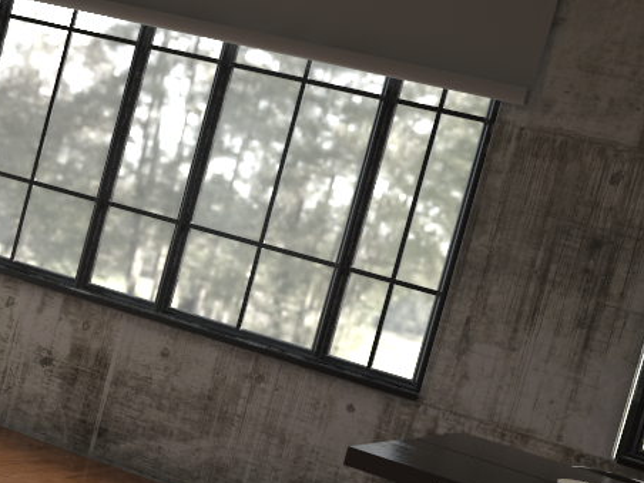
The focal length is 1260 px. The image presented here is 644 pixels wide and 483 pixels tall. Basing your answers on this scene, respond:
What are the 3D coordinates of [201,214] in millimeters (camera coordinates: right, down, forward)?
(-757, -166, 7986)

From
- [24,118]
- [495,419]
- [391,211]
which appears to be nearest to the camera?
[495,419]

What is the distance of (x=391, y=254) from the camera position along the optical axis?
751 cm

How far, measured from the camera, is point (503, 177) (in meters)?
7.21

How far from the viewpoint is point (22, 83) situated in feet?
28.1

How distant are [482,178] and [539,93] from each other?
569mm

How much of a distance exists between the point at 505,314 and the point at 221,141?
84.3 inches

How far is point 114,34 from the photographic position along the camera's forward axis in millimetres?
8350

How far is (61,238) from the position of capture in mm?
8327

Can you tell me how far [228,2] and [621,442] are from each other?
355 centimetres

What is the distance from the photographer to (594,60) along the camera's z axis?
7.10m

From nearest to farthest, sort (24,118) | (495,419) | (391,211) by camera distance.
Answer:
(495,419)
(391,211)
(24,118)

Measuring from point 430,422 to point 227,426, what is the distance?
129 centimetres

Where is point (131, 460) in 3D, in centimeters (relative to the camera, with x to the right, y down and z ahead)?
(-120, 138, 785)

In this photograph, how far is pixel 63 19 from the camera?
8.50 m

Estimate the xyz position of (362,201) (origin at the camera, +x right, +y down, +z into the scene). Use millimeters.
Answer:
(242, -234, 7583)

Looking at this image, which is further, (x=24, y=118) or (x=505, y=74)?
(x=24, y=118)

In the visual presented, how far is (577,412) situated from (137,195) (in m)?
3.13

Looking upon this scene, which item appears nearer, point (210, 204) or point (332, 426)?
point (332, 426)

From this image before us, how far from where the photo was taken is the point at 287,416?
24.7 ft

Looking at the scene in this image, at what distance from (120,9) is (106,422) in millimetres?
2596

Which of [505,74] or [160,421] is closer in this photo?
[505,74]

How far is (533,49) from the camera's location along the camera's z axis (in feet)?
23.6
